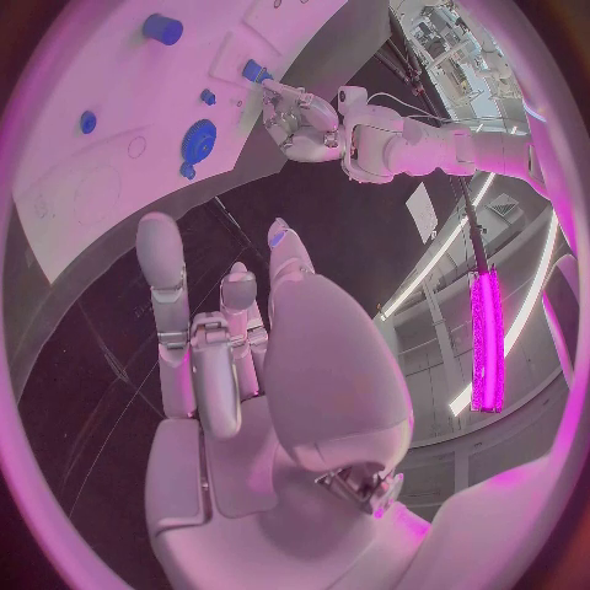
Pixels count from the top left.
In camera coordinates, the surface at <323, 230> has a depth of 96.9 centimeters.
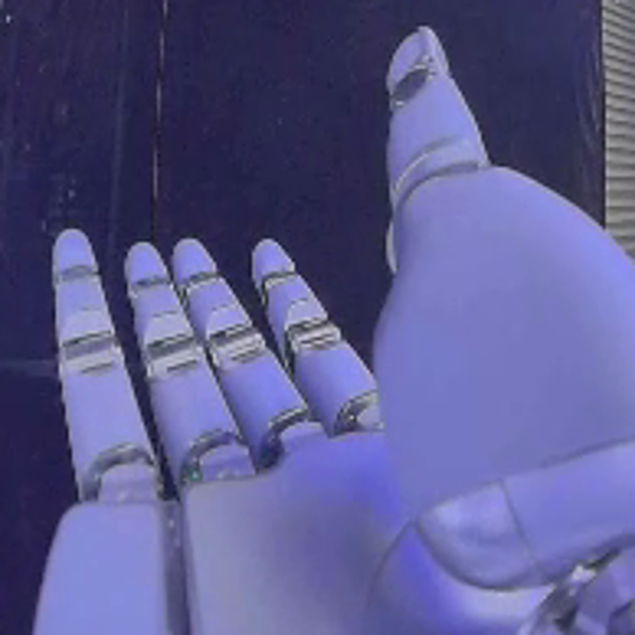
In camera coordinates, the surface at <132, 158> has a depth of 67.7 centimeters.
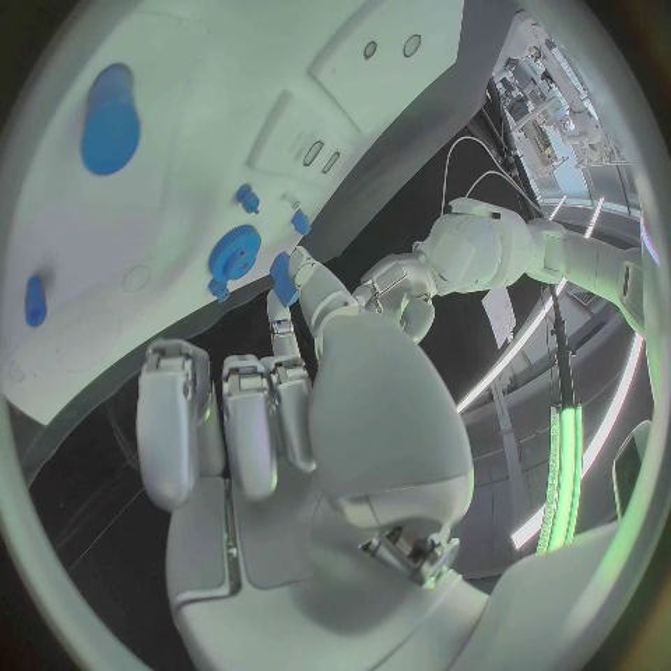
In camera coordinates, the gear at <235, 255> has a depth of 16.7 centimeters.
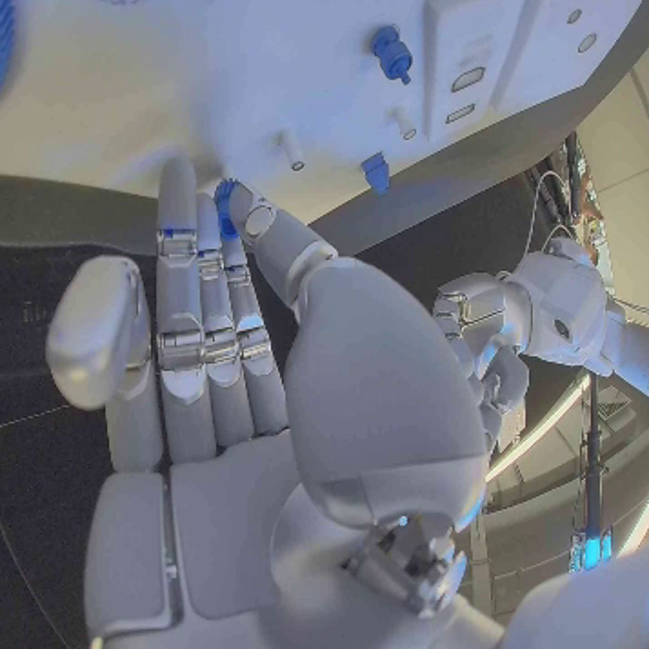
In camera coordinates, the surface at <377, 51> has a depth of 8.1 centimeters.
